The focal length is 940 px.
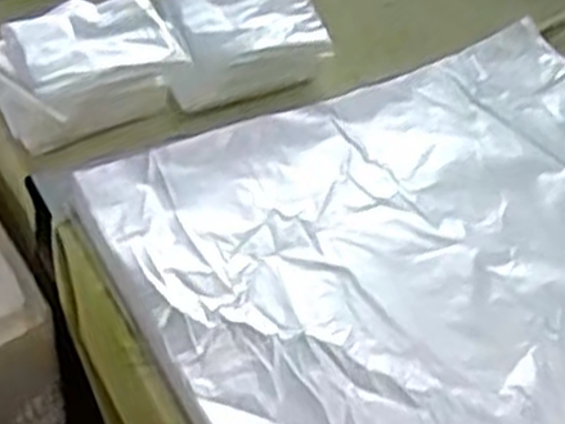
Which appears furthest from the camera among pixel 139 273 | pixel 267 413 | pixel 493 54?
pixel 493 54

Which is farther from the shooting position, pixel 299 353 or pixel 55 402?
pixel 55 402

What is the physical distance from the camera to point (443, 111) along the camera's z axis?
1.752 ft

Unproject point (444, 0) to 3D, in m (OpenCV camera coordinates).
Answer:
(0.112, -0.146, 0.639)

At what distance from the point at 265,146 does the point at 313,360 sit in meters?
0.136

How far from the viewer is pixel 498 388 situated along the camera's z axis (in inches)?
15.85

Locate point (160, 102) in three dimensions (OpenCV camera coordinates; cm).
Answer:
(-7.0, -6.2, 53.9)

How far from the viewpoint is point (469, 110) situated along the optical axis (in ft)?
1.761

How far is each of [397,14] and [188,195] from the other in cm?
23.0

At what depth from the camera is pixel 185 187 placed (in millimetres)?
491

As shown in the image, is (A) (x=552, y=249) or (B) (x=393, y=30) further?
(B) (x=393, y=30)

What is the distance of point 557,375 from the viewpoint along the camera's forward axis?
408mm

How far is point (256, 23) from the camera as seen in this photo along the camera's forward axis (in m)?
0.543

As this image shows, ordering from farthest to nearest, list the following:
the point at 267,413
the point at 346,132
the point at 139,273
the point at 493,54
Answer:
the point at 493,54 > the point at 346,132 > the point at 139,273 > the point at 267,413

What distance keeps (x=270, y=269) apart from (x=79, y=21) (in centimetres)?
19.3

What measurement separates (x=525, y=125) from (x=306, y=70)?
0.434 feet

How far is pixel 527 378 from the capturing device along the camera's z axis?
16.03 inches

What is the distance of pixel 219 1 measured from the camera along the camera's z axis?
0.552 metres

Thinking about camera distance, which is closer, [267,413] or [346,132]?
[267,413]

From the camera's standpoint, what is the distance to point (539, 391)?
401mm

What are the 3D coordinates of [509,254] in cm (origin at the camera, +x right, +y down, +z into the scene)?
(11.1, 2.1, 45.8)

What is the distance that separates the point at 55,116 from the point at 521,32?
11.47 inches
